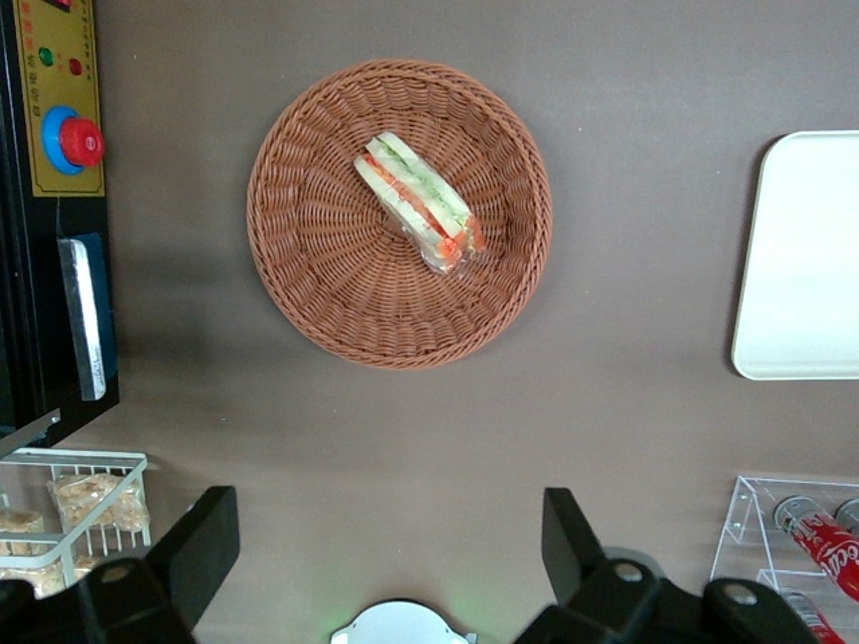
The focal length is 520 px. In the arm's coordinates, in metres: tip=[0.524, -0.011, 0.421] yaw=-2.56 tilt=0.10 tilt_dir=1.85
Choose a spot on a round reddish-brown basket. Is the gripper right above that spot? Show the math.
Round reddish-brown basket: at (322, 269)
Spot straight below the gripper: (430, 279)
Gap right in the picture ~ -0.114 m
Gap up in the picture ~ 0.012 m
Picture right, in the arm's axes = (cos(yaw), sin(yaw)) = (cos(-2.56), sin(-2.56)) = (-0.836, -0.549)
Picture up, in the arm's axes = (-sin(yaw), cos(yaw)) = (0.549, -0.836)
Move = gap right * picture right + gap up * picture up = -0.114 * (-0.836, -0.549) + 0.012 * (0.549, -0.836) = (0.102, 0.053) m
New position = tip + move = (0.524, -0.011) + (0.102, 0.053) = (0.626, 0.042) m
Distance to move = sqrt(0.102**2 + 0.053**2) = 0.115 m
Lined up (within 0.02 m)? 0.115 >= 0.02, so no
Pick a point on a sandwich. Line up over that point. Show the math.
Sandwich: at (419, 200)
Spot straight below the gripper: (430, 279)
Gap right in the picture ~ -0.005 m
Gap up in the picture ~ 0.083 m
Picture right, in the arm's axes = (cos(yaw), sin(yaw)) = (cos(-2.56), sin(-2.56)) = (-0.836, -0.549)
Picture up, in the arm's axes = (-sin(yaw), cos(yaw)) = (0.549, -0.836)
Move = gap right * picture right + gap up * picture up = -0.005 * (-0.836, -0.549) + 0.083 * (0.549, -0.836) = (0.050, -0.067) m
New position = tip + move = (0.524, -0.011) + (0.050, -0.067) = (0.574, -0.078) m
Distance to move = sqrt(0.050**2 + (-0.067)**2) = 0.084 m
Already lined up (within 0.02 m)? 0.084 >= 0.02, so no
